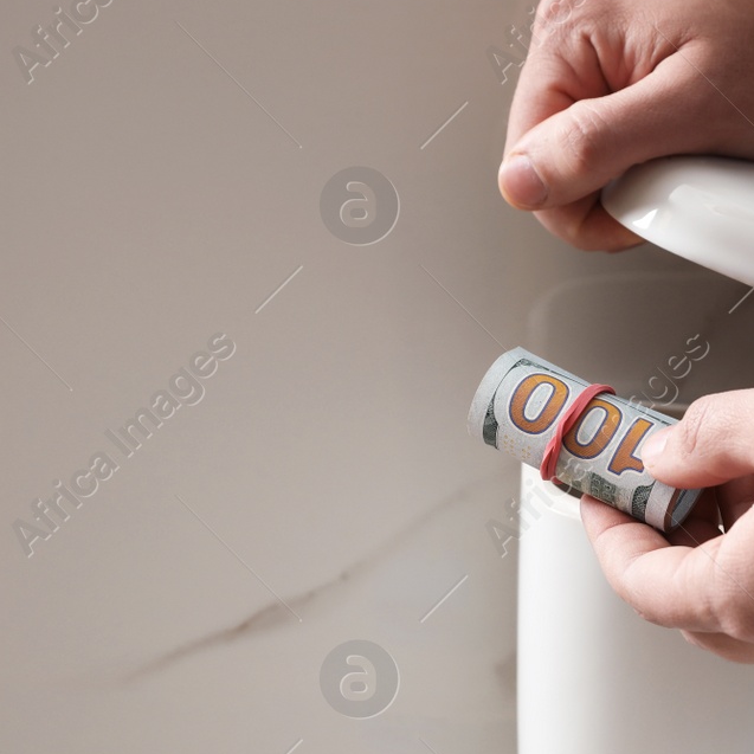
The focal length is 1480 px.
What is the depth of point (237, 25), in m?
0.46
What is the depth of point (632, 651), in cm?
39.7
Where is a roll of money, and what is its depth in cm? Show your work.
Pixel: (582, 440)
Edges: (485, 377), (691, 507)
Size in the image = √((691 - 485)² + (507 - 377)²) = 244 px
Physical size ≈ 6.3 cm
Depth = focal length × physical size / size in the image = 1480 × 6.3 / 244 = 38.2 cm
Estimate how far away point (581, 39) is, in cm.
41.3
